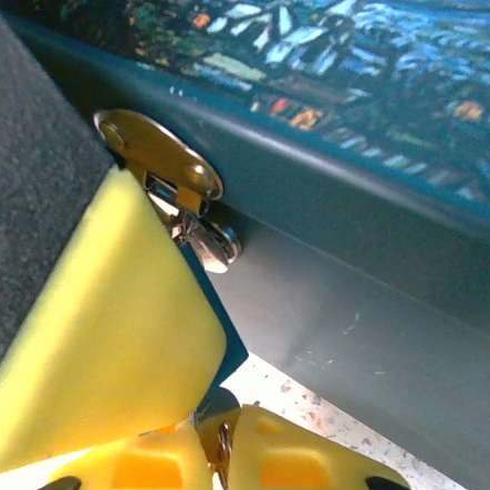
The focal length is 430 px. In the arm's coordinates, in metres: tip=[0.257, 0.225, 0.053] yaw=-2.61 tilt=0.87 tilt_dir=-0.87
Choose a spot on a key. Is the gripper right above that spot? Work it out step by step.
Key: pixel (220, 449)
Where the gripper would land: (221, 430)
Gap right in the picture ≈ 0.002 m
Gap up in the picture ≈ -0.004 m
Picture right, in the arm's axes = (cos(yaw), sin(yaw)) = (cos(-2.61), sin(-2.61)) = (-0.862, -0.507)
Picture up, in the arm's axes = (-sin(yaw), cos(yaw)) = (0.507, -0.862)
Move = gap right × picture right + gap up × picture up = 0.002 × (-0.862, -0.507) + (-0.004) × (0.507, -0.862) = (-0.004, 0.002) m
Target = tip + move = (0.257, 0.225) + (-0.004, 0.002) = (0.253, 0.227) m
Distance to move = √((-0.004)² + 0.002²) = 0.004 m
Lined up (within 0.02 m)? 0.004 < 0.02, so yes
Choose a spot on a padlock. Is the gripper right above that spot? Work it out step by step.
Padlock: pixel (211, 241)
Where the gripper would land: (221, 430)
Gap right in the picture ≈ 0.004 m
Gap up in the picture ≈ 0.030 m
Picture right, in the arm's axes = (cos(yaw), sin(yaw)) = (cos(-2.61), sin(-2.61)) = (-0.862, -0.507)
Picture up, in the arm's axes = (-sin(yaw), cos(yaw)) = (0.507, -0.862)
Move = gap right × picture right + gap up × picture up = 0.004 × (-0.862, -0.507) + 0.030 × (0.507, -0.862) = (0.012, -0.028) m
Target = tip + move = (0.257, 0.225) + (0.012, -0.028) = (0.269, 0.197) m
Distance to move = √(0.012² + (-0.028)²) = 0.030 m
Lined up (within 0.02 m)? 0.030 ≥ 0.02, so no
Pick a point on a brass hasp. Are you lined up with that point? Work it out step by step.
Brass hasp: pixel (156, 164)
Where the gripper would land: (221, 430)
Gap right in the picture ≈ -0.002 m
Gap up in the picture ≈ 0.037 m
Picture right, in the arm's axes = (cos(yaw), sin(yaw)) = (cos(-2.61), sin(-2.61)) = (-0.862, -0.507)
Picture up, in the arm's axes = (-sin(yaw), cos(yaw)) = (0.507, -0.862)
Move = gap right × picture right + gap up × picture up = -0.002 × (-0.862, -0.507) + 0.037 × (0.507, -0.862) = (0.020, -0.031) m
Target = tip + move = (0.257, 0.225) + (0.020, -0.031) = (0.277, 0.194) m
Distance to move = √(0.020² + (-0.031)²) = 0.037 m
Lined up (within 0.02 m)? 0.037 ≥ 0.02, so no
